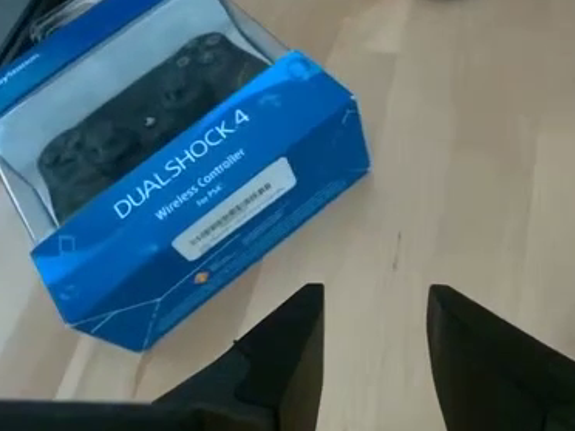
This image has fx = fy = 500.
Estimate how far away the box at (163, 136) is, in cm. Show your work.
Physical size ≈ 16.9 cm
Opposite edges: (34, 239), (280, 44)
Apparent size = √((280 − 34)² + (239 − 44)²) = 314 px
Distance from the camera = focal length × physical size / apparent size = 500 × 16.9 / 314 = 26.9 cm
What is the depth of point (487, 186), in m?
0.286
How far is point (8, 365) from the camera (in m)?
0.289
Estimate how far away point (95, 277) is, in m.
0.227
